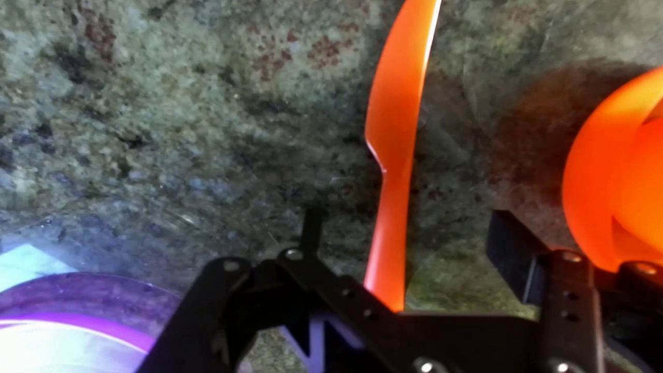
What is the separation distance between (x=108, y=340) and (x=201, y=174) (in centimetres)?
9.0

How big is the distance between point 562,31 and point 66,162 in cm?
22.4

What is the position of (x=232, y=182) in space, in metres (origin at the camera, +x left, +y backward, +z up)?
(0.046, -0.172, 0.003)

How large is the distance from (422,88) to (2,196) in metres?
0.191

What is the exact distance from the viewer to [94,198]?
6.72 inches

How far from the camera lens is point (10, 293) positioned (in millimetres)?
179

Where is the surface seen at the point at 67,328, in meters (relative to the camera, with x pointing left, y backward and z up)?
(0.111, -0.159, -0.058)

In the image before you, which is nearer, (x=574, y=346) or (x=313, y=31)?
(x=574, y=346)

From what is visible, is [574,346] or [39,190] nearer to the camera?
[574,346]

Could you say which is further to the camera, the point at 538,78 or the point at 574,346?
the point at 538,78

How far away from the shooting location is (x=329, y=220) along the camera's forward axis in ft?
0.581

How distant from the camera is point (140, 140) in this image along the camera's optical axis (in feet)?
0.546

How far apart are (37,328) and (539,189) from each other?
0.242m

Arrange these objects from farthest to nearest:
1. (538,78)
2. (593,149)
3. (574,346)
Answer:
1. (538,78)
2. (593,149)
3. (574,346)

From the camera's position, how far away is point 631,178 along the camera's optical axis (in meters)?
0.175

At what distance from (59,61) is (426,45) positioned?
154 mm

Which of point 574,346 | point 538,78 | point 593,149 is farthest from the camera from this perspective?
point 538,78

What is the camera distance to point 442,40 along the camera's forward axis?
0.535 feet

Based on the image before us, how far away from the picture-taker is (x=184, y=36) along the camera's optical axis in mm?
159

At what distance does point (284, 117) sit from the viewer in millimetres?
167

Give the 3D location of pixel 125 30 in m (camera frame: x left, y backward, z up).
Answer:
(0.086, -0.157, 0.065)

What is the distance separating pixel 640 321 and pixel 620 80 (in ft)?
0.365

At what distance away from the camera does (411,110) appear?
0.166m
